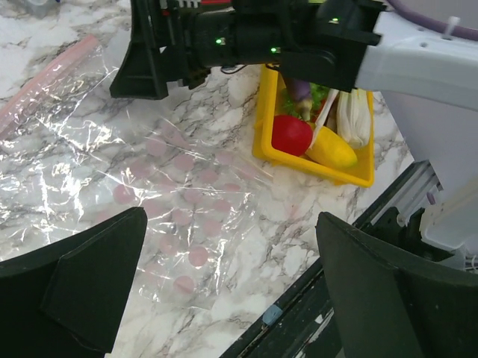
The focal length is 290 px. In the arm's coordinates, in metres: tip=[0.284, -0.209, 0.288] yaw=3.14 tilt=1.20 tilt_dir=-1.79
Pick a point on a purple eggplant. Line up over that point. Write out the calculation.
Purple eggplant: pixel (299, 89)
Where the gripper would land: (134, 245)
Offset right in the image ≈ 0.224 m
Offset up in the image ≈ 0.252 m
Image right, in the arm's axes = (cos(yaw), sin(yaw)) = (cos(3.14), sin(3.14)) = (-1.000, 0.002)
Image up, in the arm's axes = (-sin(yaw), cos(yaw)) = (-0.002, -1.000)
Move = offset right × image right + offset up × image up = 0.224 × (-1.000, 0.002) + 0.252 × (-0.002, -1.000) = (-0.225, -0.252) m
Target = tip + move = (0.284, -0.209) + (-0.225, -0.252) = (0.059, -0.461) m
Length of the move = √((-0.225)² + (-0.252)²) = 0.338 m
Lined up already (within 0.02 m)? 0.338 ≥ 0.02, so no
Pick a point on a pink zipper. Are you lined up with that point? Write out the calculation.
Pink zipper: pixel (27, 98)
Where the gripper would land: (134, 245)
Offset right in the image ≈ -0.142 m
Offset up in the image ≈ 0.169 m
Image right, in the arm's axes = (cos(yaw), sin(yaw)) = (cos(3.14), sin(3.14)) = (-1.000, 0.002)
Image up, in the arm's axes = (-sin(yaw), cos(yaw)) = (-0.002, -1.000)
Move = offset right × image right + offset up × image up = -0.142 × (-1.000, 0.002) + 0.169 × (-0.002, -1.000) = (0.142, -0.169) m
Target = tip + move = (0.284, -0.209) + (0.142, -0.169) = (0.426, -0.378) m
Length of the move = √(0.142² + (-0.169)²) = 0.221 m
Lined up (within 0.02 m)? 0.221 ≥ 0.02, so no
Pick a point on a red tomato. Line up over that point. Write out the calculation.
Red tomato: pixel (293, 134)
Where the gripper would land: (134, 245)
Offset right in the image ≈ 0.205 m
Offset up in the image ≈ 0.168 m
Image right, in the arm's axes = (cos(yaw), sin(yaw)) = (cos(3.14), sin(3.14)) = (-1.000, 0.002)
Image up, in the arm's axes = (-sin(yaw), cos(yaw)) = (-0.002, -1.000)
Move = offset right × image right + offset up × image up = 0.205 × (-1.000, 0.002) + 0.168 × (-0.002, -1.000) = (-0.205, -0.168) m
Target = tip + move = (0.284, -0.209) + (-0.205, -0.168) = (0.079, -0.377) m
Length of the move = √((-0.205)² + (-0.168)²) = 0.265 m
Lined up already (within 0.02 m)? 0.265 ≥ 0.02, so no
